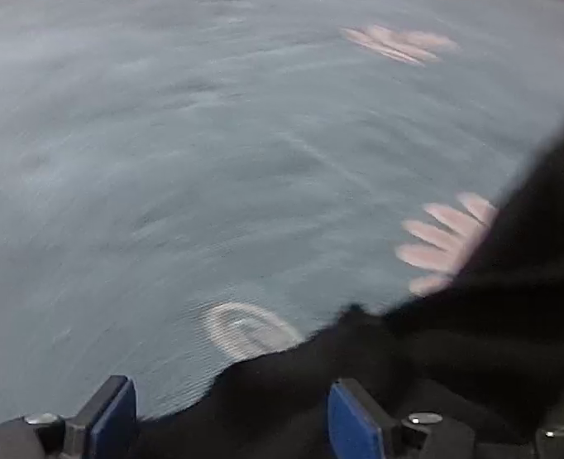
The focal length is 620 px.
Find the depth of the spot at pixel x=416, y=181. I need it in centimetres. 33.3 cm
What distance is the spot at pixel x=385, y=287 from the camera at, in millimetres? 256 mm
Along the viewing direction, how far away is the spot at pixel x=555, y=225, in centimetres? 28.1 cm
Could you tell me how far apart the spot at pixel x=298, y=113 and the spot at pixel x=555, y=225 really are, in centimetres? 17.1 cm
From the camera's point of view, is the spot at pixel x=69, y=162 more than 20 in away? no
